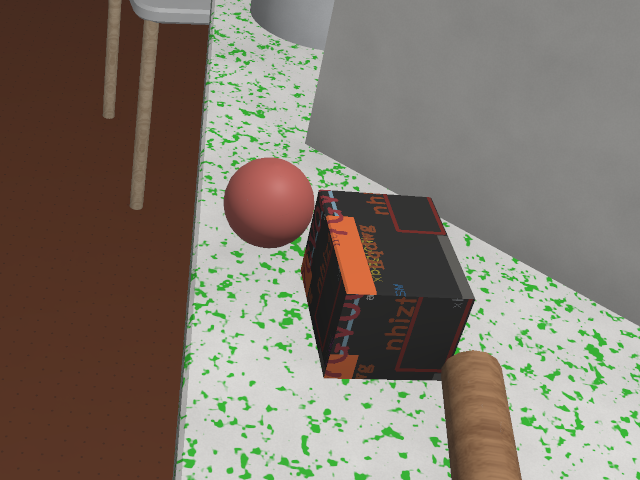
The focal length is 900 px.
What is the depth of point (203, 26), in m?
2.725
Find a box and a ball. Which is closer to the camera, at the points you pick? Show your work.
Box: pixel (383, 287), depth ~ 34.7 cm
Ball: pixel (269, 202), depth ~ 40.3 cm
Depths: 34.7 < 40.3
Closer: box
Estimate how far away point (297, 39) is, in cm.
62.1
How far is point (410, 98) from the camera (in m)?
0.463
